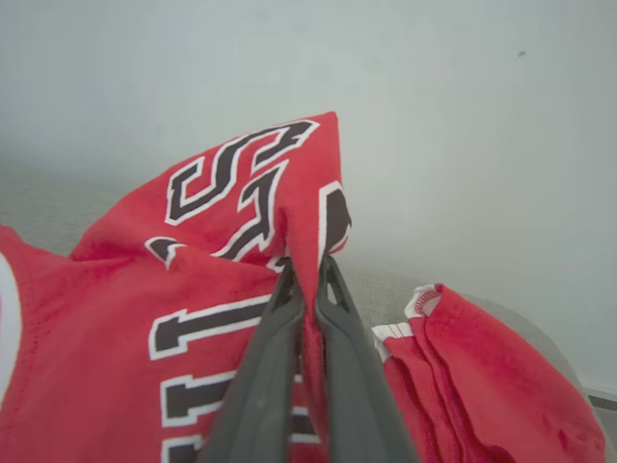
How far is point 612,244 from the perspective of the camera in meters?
0.410

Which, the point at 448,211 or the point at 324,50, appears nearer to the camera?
the point at 324,50

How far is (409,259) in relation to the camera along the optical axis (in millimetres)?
477

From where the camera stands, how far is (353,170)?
41.5cm

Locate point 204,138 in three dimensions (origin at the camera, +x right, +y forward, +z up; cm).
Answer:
(-13.5, 42.5, 12.1)

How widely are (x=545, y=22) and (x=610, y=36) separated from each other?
0.067 meters

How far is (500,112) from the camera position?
351 millimetres

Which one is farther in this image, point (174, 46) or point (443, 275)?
point (443, 275)

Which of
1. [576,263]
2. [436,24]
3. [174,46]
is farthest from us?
[576,263]

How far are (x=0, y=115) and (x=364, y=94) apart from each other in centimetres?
50.7

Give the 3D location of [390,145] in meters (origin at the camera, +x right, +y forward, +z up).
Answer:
(0.101, 0.392, 0.105)

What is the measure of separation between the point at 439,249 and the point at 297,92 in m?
0.291

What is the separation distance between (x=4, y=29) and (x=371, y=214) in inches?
20.05

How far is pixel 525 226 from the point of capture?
418 millimetres

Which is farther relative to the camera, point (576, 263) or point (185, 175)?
point (576, 263)

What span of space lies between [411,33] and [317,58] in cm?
9.9

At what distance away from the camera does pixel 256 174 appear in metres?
0.120

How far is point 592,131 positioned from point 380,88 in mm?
247

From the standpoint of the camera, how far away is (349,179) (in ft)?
1.388

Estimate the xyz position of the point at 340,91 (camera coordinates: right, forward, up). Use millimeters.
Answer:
(37, 368, 159)

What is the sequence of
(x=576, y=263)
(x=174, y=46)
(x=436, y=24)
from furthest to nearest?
1. (x=576, y=263)
2. (x=174, y=46)
3. (x=436, y=24)

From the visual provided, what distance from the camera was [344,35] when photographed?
1.112 feet

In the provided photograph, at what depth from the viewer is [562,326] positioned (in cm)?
50.4
